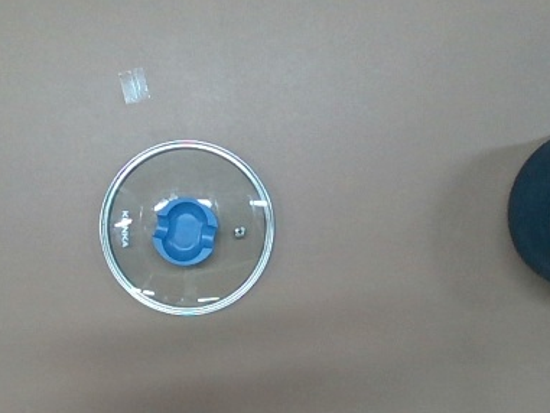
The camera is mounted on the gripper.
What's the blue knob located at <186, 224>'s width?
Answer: 5 cm
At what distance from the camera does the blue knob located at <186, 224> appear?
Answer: 51 cm
